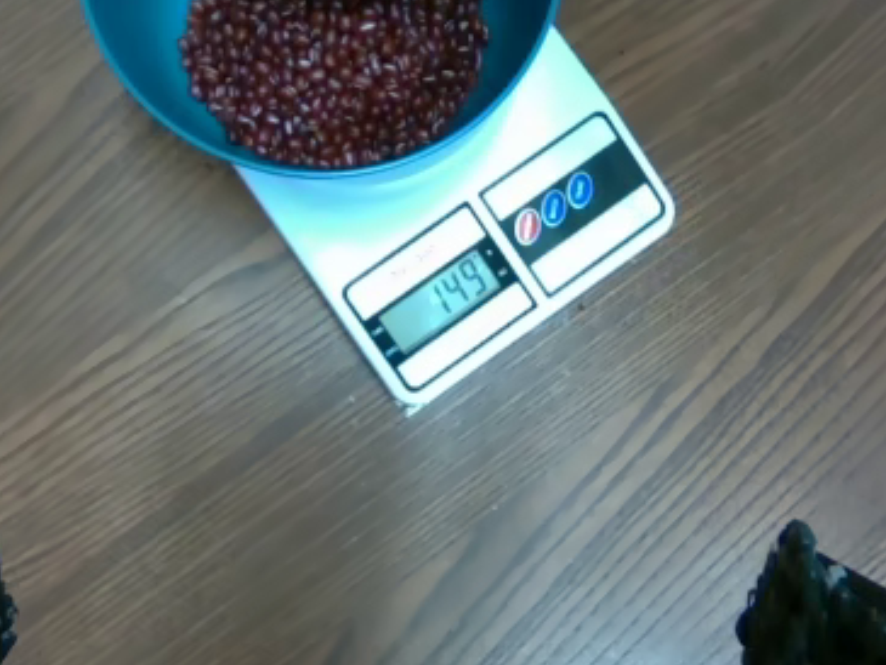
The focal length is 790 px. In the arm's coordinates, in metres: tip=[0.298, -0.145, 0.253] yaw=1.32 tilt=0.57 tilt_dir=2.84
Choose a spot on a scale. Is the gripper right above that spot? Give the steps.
Scale: at (588, 229)
Spot straight below the gripper: (371, 443)
Error right in the picture: about 0.095 m
Error up in the picture: about 0.097 m
Picture right, in the arm's axes = (cos(yaw), sin(yaw)) = (cos(1.32), sin(1.32)) = (0.248, 0.969)
Picture up, in the arm's axes = (-sin(yaw), cos(yaw)) = (-0.969, 0.248)
Move = error right * picture right + error up * picture up = 0.095 * (0.248, 0.969) + 0.097 * (-0.969, 0.248) = (-0.070, 0.116) m
New position = tip + move = (0.298, -0.145) + (-0.070, 0.116) = (0.228, -0.029) m
Distance to move = sqrt((-0.070)^2 + 0.116^2) = 0.135 m
Lined up (within 0.02 m)? 0.135 >= 0.02, so no
